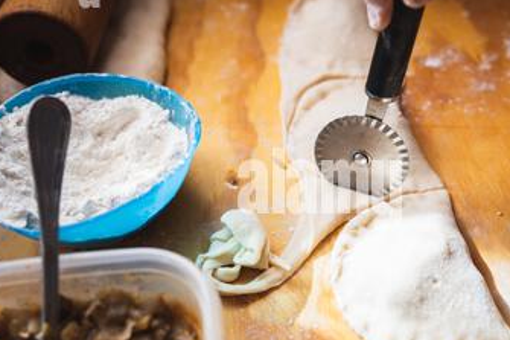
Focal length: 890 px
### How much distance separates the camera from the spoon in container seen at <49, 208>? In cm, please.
41.8 centimeters

